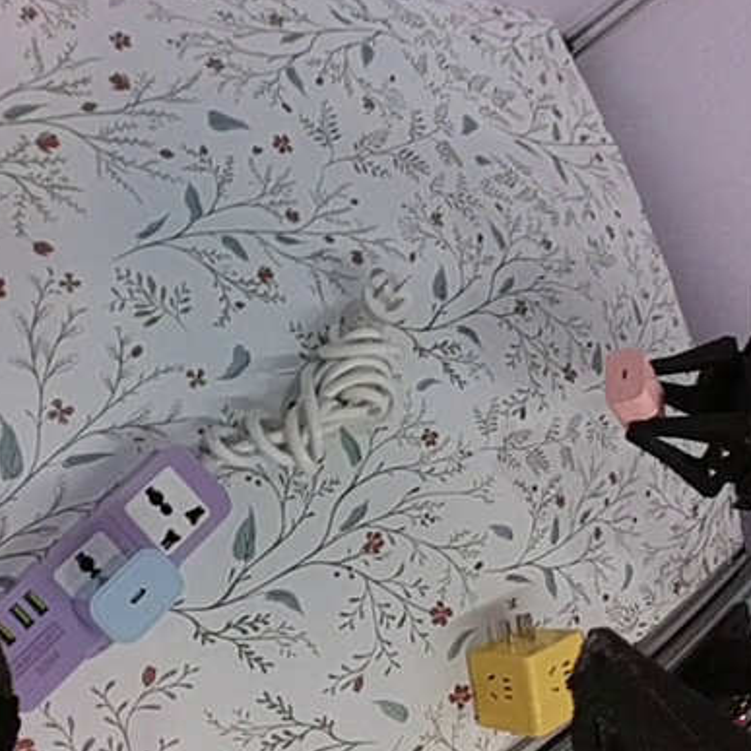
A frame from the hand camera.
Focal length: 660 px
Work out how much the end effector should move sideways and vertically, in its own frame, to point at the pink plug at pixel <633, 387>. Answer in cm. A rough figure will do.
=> Right 20 cm; down 9 cm
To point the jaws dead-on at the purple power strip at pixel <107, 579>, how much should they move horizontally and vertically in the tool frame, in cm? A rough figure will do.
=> Left 8 cm; down 12 cm
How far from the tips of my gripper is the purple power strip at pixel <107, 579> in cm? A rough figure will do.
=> 20 cm
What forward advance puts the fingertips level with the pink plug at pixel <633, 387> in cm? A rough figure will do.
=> 25 cm
